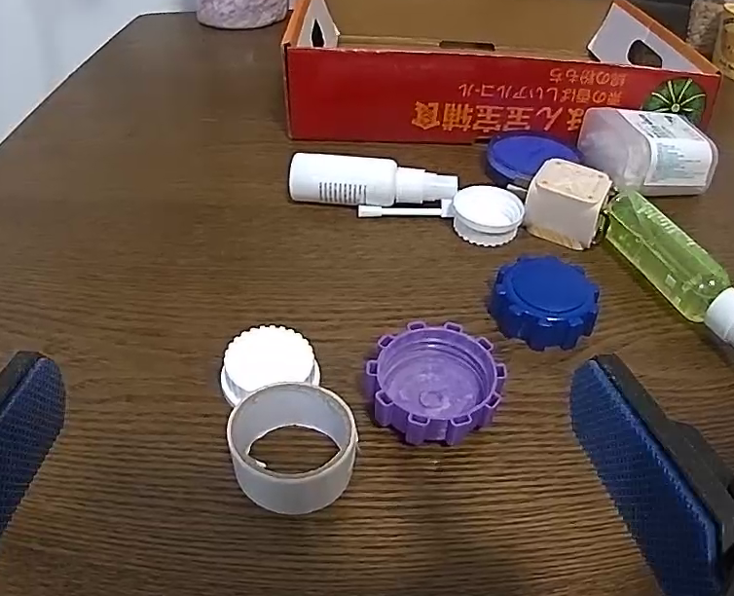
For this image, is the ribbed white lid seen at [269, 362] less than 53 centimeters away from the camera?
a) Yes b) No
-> a
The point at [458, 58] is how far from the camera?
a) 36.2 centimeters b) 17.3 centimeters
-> a
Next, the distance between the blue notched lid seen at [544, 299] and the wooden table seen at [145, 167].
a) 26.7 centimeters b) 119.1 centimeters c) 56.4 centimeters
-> a
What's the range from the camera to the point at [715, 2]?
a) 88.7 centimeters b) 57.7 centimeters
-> b
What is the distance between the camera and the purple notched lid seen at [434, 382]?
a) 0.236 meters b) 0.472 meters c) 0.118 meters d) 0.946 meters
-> a
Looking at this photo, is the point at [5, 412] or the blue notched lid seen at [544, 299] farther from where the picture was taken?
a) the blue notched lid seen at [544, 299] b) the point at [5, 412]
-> a
